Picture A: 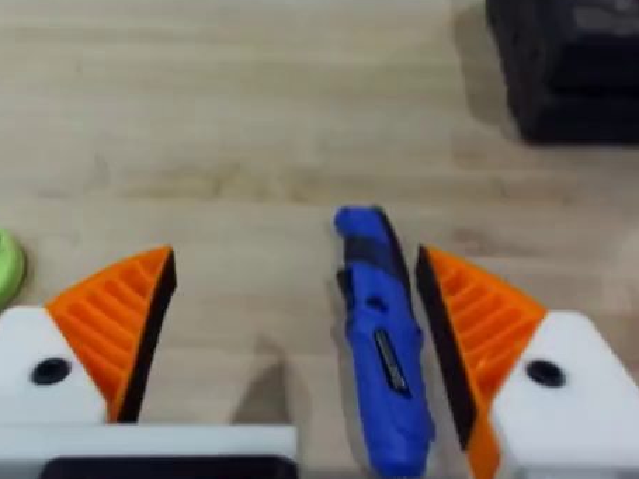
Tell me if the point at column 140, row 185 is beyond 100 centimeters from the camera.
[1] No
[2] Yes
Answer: 1
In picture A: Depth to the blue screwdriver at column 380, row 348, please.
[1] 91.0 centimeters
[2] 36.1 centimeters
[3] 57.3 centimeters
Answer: 2
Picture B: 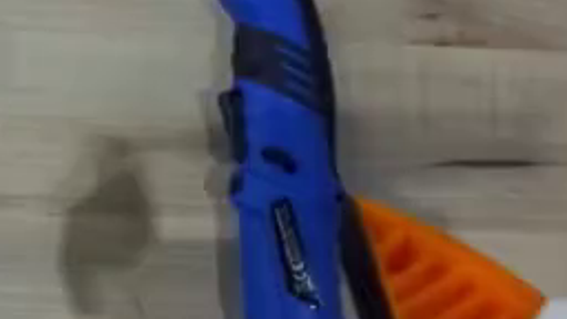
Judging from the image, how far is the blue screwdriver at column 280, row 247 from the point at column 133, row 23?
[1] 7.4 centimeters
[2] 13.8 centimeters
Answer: 2
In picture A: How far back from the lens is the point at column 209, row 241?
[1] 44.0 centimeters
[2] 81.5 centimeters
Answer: 1
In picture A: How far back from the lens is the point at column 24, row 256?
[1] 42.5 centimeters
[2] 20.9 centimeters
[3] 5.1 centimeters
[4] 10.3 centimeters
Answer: 1
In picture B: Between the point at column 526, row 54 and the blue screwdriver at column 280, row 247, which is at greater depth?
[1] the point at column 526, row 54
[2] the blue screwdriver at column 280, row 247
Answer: 1
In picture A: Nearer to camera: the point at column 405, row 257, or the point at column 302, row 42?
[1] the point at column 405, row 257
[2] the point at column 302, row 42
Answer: 1
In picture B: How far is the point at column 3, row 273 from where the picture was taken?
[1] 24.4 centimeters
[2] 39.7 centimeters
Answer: 2
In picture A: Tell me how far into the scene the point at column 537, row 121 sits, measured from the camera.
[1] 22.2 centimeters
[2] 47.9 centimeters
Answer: 2
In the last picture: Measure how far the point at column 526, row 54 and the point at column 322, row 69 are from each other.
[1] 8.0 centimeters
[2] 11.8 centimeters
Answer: 2
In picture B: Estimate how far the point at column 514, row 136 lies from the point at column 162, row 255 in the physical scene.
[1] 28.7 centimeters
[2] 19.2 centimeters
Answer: 2
